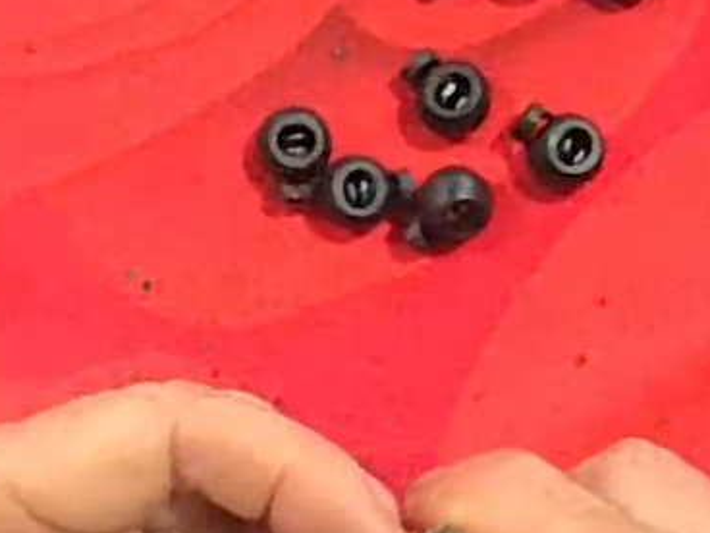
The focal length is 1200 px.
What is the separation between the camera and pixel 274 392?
0.254 meters

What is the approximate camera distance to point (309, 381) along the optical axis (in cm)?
25.6

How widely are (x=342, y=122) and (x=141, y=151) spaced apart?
0.142 ft

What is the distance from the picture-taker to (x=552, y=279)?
0.258 m

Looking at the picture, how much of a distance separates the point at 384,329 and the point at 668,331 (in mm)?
60

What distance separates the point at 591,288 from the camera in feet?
0.848

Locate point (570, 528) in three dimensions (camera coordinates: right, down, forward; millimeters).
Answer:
(31, 38, 178)

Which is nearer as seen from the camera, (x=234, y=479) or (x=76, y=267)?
(x=234, y=479)

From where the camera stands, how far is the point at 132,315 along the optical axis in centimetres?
25.2

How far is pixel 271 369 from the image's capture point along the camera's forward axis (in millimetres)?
255

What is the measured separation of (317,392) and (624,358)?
2.57 inches

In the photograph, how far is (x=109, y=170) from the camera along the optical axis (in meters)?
0.253

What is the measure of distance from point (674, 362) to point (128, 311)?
0.382ft

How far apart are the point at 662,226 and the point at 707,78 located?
3.4 centimetres

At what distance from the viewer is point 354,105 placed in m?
0.261

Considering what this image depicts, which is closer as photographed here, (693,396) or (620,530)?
(620,530)

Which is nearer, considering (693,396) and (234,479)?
(234,479)

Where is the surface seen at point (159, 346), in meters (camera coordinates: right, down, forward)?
(-0.042, 0.017, 0.252)

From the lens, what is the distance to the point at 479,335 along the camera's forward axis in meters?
0.256

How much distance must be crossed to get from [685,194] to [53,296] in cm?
13.6

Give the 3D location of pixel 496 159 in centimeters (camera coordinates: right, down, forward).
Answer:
(3.0, -2.3, 26.0)
